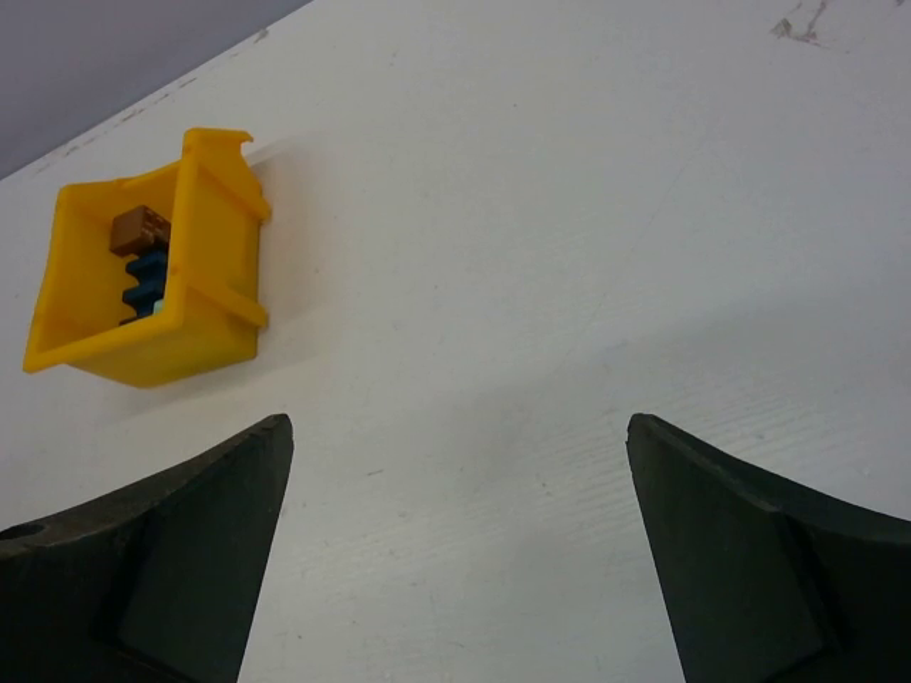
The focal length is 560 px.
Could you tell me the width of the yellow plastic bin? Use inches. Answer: 5.3
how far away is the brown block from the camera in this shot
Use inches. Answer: 15.3
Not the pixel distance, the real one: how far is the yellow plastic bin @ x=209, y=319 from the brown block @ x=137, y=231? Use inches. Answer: 4.8
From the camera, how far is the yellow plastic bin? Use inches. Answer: 12.8
